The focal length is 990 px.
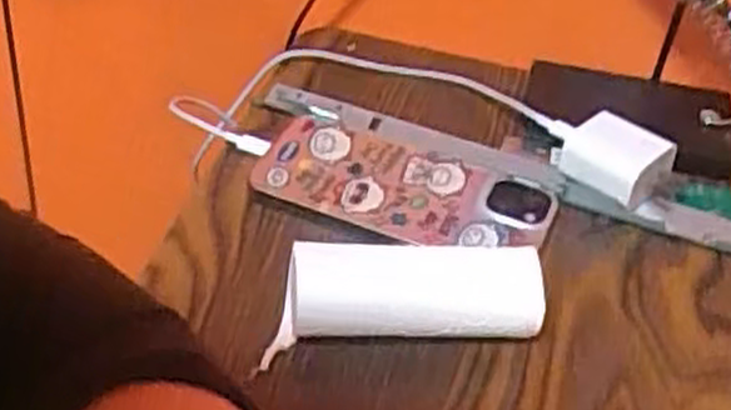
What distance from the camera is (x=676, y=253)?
479 millimetres

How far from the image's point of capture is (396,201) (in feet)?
1.576

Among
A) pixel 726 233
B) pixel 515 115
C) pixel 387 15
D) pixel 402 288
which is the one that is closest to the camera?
pixel 402 288

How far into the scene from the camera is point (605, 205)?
1.602 ft

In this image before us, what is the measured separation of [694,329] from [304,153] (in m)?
0.204

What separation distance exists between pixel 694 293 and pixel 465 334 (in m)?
0.117

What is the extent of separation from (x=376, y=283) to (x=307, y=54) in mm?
208

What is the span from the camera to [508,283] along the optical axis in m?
0.409

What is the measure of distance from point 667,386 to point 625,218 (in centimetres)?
9.8

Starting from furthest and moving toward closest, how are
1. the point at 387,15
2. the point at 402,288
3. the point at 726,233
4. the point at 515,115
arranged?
the point at 387,15 → the point at 515,115 → the point at 726,233 → the point at 402,288

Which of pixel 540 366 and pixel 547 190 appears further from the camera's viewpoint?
pixel 547 190

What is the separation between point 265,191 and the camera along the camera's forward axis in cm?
49.0

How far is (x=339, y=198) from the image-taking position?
0.478m

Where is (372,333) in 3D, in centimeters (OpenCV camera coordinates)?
(0.3, 5.4, 42.2)

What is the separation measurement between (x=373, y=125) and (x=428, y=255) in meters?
0.124

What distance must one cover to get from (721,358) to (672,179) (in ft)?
0.314

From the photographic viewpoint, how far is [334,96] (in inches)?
21.85

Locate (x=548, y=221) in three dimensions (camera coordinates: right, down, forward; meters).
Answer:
(0.088, 0.008, 0.479)

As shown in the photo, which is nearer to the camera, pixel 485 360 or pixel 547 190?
pixel 485 360

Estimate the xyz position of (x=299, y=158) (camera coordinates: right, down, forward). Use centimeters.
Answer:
(-3.3, -2.4, 50.1)

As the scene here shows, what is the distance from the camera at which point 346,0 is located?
0.560 meters

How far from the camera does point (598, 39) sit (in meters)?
0.633

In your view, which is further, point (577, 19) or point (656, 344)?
point (577, 19)
